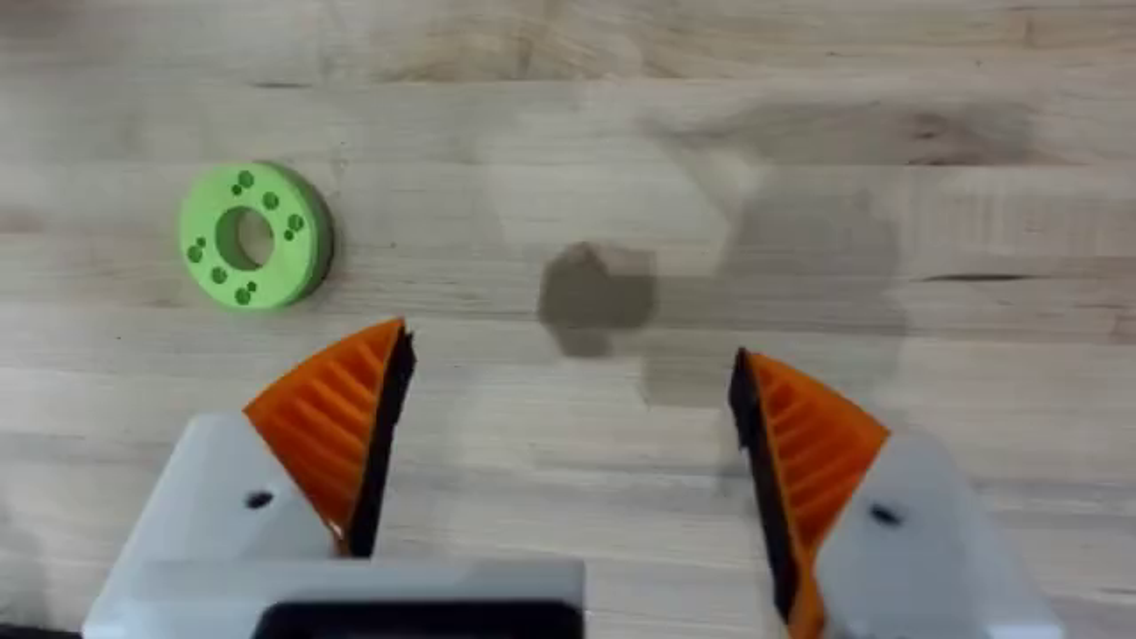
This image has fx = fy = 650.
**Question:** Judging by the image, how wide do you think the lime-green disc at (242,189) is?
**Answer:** 90 millimetres

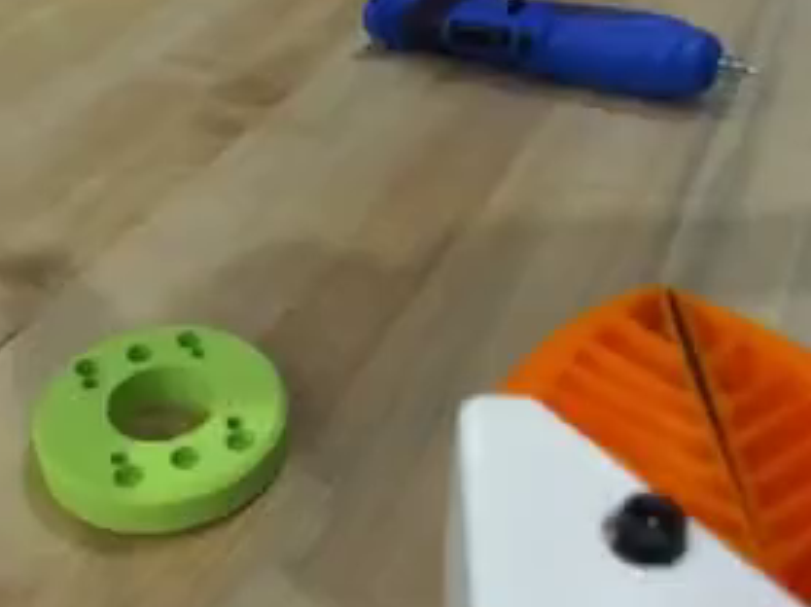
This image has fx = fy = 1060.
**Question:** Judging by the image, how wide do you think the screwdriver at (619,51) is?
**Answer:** 42 millimetres

